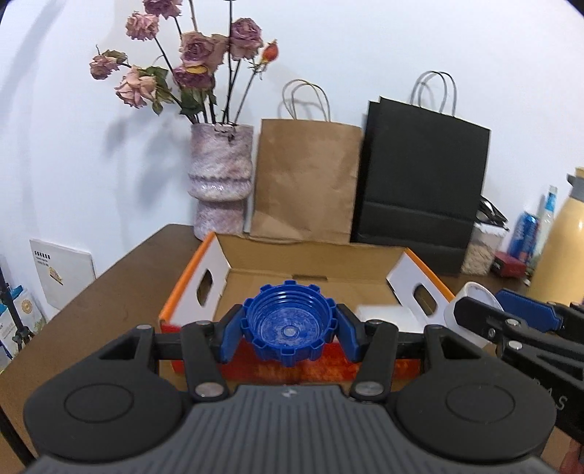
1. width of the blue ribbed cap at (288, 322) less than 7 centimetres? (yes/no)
yes
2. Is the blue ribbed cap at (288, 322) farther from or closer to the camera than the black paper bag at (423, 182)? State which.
closer
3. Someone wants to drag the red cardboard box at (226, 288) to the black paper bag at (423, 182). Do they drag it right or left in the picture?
right
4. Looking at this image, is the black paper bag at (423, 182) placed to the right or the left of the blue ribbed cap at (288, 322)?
right
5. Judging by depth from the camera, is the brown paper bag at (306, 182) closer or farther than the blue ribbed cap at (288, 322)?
farther
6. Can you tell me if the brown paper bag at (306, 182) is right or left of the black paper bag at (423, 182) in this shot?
left
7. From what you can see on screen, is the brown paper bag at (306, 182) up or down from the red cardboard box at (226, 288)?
up
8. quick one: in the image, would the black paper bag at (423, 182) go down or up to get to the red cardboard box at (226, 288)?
down
